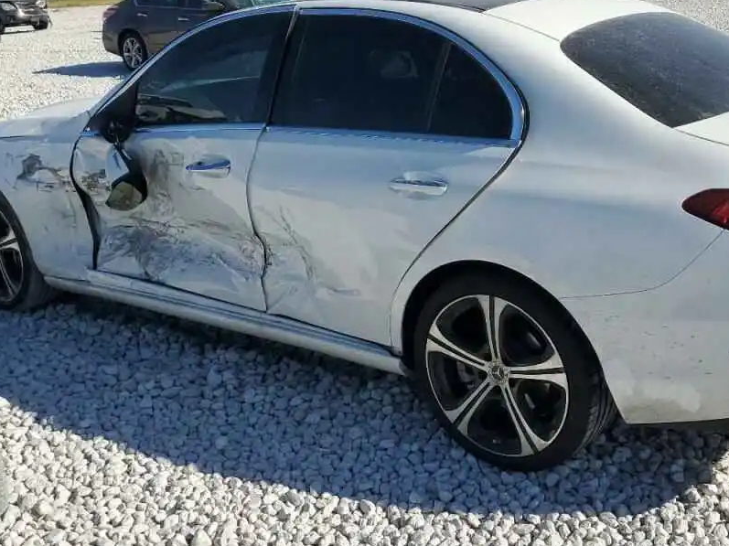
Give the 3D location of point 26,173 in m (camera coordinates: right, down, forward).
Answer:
(-1.70, -0.51, 4.83)

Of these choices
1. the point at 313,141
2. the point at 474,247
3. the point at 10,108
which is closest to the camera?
the point at 474,247

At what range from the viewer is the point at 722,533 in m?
2.97

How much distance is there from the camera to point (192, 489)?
3516 mm

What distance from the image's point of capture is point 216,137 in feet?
13.2

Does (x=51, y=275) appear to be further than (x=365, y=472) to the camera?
Yes

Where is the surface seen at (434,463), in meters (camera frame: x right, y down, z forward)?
(0.27, 0.71, 3.51)

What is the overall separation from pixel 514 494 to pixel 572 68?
1497 mm

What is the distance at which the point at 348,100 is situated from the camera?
3.68 meters

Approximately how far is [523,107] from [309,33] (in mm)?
1157

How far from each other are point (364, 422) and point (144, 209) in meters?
1.46

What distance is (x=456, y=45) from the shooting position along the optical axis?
11.1 feet

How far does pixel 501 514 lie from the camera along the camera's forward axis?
318 cm

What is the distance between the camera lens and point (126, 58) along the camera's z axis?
15.1 m

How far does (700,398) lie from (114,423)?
7.92 ft

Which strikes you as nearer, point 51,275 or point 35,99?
point 51,275

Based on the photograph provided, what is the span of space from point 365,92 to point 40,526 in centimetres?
197

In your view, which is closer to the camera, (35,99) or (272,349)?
(272,349)

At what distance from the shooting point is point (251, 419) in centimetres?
395

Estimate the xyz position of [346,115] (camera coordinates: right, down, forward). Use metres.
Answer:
(-0.07, -0.62, 3.67)

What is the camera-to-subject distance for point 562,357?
120 inches

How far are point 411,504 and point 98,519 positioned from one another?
1102mm

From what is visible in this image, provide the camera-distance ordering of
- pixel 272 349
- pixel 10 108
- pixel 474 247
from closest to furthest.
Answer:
pixel 474 247, pixel 272 349, pixel 10 108
